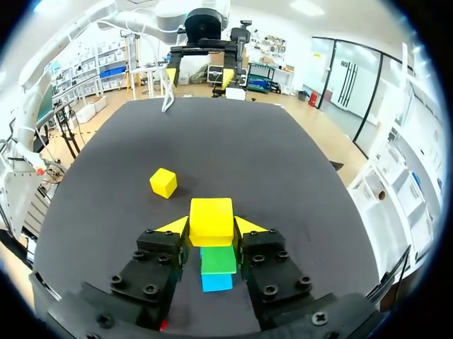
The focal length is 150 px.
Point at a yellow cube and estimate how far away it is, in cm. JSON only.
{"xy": [164, 183], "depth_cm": 20.3}
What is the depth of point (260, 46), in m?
2.950
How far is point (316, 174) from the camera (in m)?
0.287
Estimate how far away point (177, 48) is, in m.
0.229
